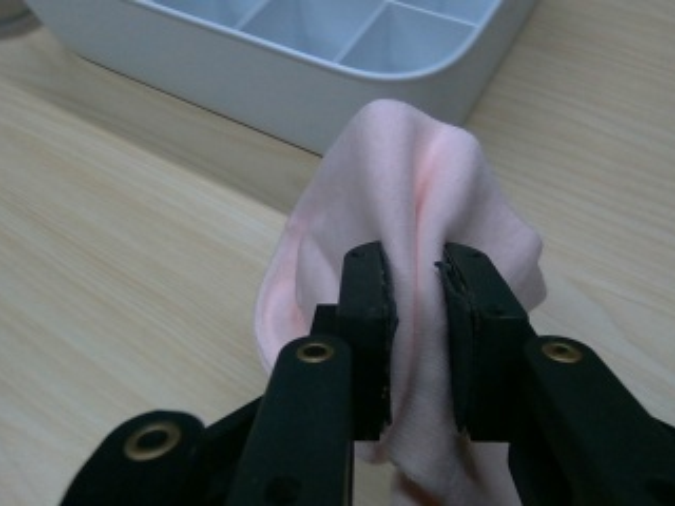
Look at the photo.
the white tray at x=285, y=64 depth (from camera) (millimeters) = 201
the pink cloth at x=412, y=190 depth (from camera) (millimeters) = 104
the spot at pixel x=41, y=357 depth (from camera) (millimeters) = 232
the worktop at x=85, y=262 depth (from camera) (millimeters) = 255
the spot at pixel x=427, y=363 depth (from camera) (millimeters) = 91
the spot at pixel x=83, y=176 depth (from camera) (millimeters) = 284
